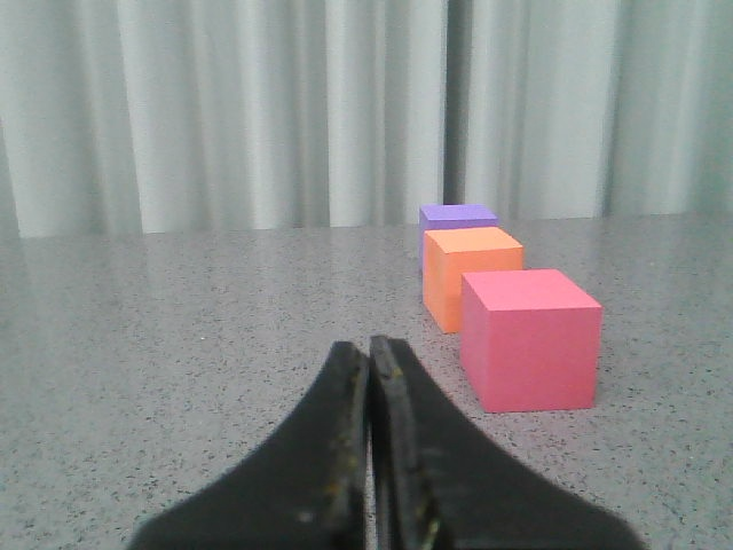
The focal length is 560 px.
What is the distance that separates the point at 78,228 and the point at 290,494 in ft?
2.42

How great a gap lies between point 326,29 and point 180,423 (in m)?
0.50

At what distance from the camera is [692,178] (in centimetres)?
74.7

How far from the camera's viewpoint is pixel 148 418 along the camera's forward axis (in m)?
0.31

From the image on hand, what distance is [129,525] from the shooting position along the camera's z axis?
0.23 m

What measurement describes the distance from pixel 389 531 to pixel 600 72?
0.72 m

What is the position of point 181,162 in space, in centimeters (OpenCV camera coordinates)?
(-22.8, -10.7, 69.1)

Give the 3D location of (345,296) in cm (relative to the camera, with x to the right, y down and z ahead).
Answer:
(-1.9, 4.0, 48.1)

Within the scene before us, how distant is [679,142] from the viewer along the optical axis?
73.0 centimetres

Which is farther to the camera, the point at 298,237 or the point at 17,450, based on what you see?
the point at 298,237

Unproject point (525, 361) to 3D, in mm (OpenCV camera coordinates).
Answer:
(84, 59, 299)

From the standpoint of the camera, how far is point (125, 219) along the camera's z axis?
0.71 meters

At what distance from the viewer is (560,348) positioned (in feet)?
0.98

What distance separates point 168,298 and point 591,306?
1.128 feet

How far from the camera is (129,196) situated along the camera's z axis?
70.3 cm

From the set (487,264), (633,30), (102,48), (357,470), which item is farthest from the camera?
(633,30)

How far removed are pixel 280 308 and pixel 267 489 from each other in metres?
0.40

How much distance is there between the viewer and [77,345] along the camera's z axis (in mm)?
398

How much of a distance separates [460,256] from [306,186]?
0.37 metres

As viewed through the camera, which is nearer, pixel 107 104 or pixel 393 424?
pixel 393 424

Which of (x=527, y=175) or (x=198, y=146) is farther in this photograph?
(x=527, y=175)

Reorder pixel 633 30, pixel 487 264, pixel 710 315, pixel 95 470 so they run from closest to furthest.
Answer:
pixel 95 470, pixel 487 264, pixel 710 315, pixel 633 30

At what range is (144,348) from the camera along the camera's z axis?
39.0 cm
